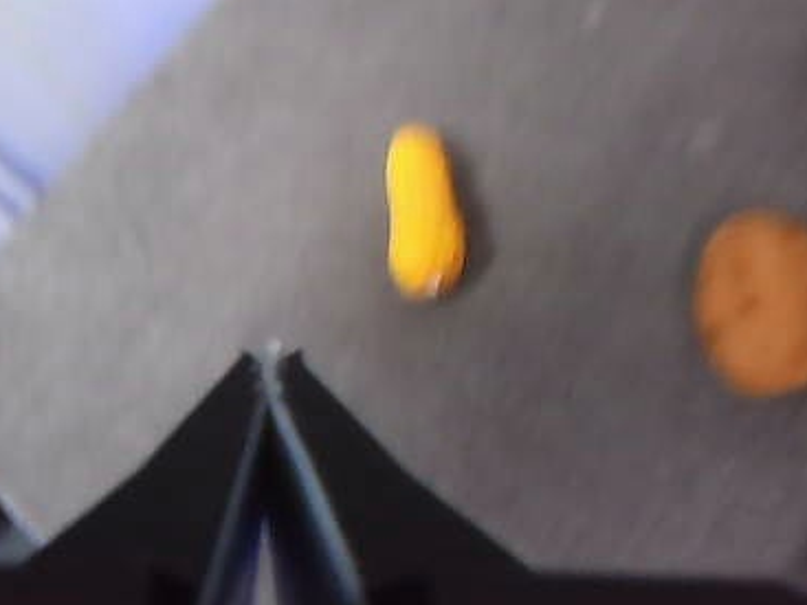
### how far is the potato at pixel (768,302) away from the gripper tips
(A) 73.7 centimeters
(B) 142.5 centimeters
(C) 38.1 centimeters
(D) 275.4 centimeters
(C) 38.1 centimeters

